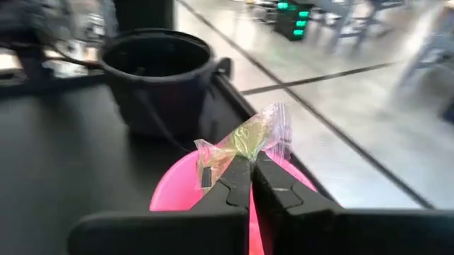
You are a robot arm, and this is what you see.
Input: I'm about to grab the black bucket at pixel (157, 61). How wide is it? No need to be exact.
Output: 0.15 m
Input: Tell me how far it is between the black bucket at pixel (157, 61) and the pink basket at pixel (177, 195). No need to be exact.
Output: 0.30 m
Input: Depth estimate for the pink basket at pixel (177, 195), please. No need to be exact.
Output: 0.22 m
